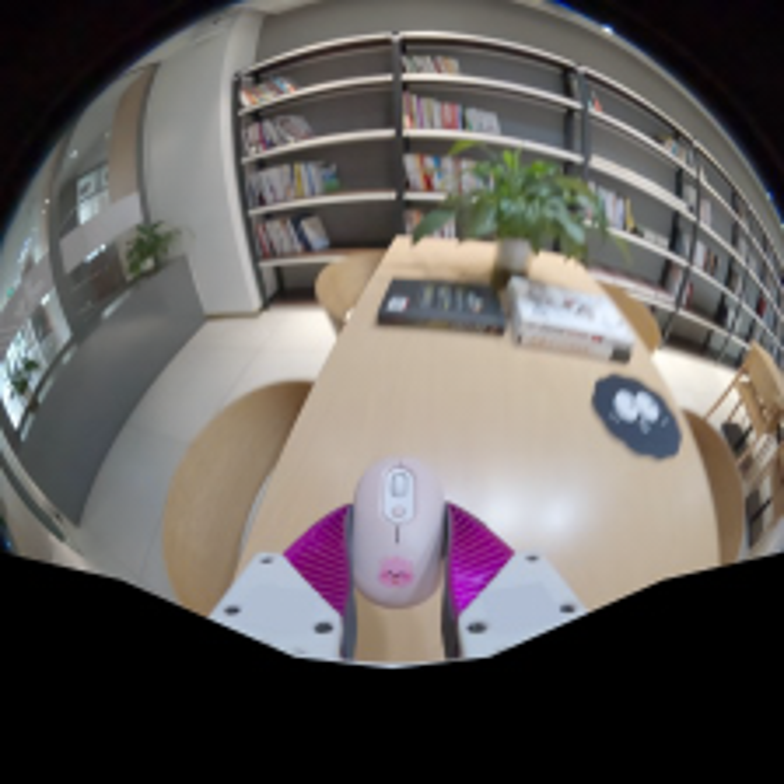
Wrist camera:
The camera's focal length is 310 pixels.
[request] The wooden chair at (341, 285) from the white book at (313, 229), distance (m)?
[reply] 1.329
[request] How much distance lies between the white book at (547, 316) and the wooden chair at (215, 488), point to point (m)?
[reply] 0.674
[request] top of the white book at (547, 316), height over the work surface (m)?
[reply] 0.054
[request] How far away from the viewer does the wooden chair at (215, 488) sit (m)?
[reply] 0.433
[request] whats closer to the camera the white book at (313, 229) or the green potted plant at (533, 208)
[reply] green potted plant
